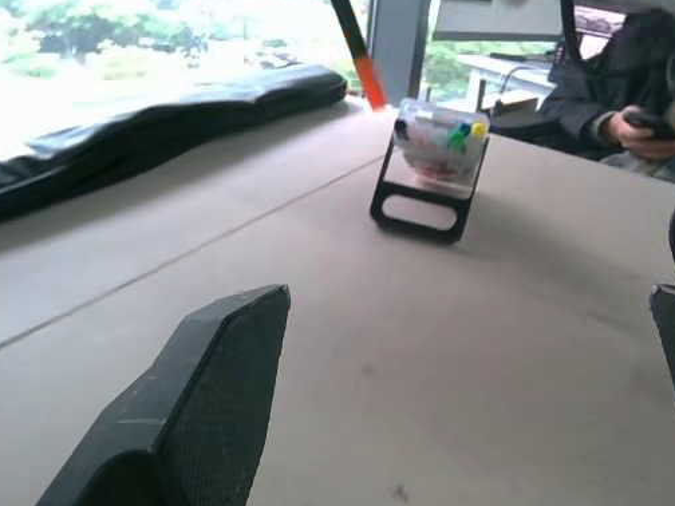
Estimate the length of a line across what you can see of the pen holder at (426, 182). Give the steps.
Actual size: about 9.7 cm
Edge pixels: (412, 234), (447, 109)
Size in the image = sqrt((447 - 412)^2 + (234 - 109)^2) = 130 px
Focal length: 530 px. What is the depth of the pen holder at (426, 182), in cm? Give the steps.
Distance = focal length * actual size / size in the image = 530 * 9.7 / 130 = 39.5 cm
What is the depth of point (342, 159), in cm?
52.1
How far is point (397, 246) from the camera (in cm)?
37.4
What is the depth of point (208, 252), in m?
0.338
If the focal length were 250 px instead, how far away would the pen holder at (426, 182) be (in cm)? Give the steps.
Distance = focal length * actual size / size in the image = 250 * 9.7 / 130 = 18.7 cm
